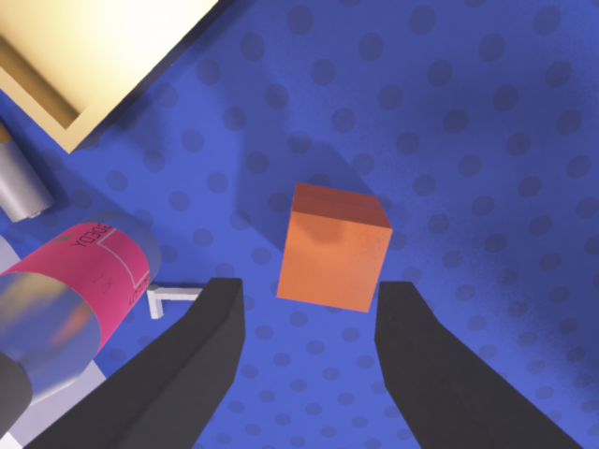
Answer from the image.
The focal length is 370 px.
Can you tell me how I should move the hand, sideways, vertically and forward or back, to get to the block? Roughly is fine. Right by 1 cm, up by 1 cm, forward by 3 cm
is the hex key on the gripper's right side No
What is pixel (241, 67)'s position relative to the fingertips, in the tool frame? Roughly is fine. Left by 3 cm, up by 7 cm, forward by 7 cm
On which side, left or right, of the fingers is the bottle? Left
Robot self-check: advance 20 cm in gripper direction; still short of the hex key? No
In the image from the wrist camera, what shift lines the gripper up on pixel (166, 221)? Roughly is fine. Left by 7 cm, up by 0 cm
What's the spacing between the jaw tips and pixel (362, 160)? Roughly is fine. 8 cm
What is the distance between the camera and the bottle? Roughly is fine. 12 cm
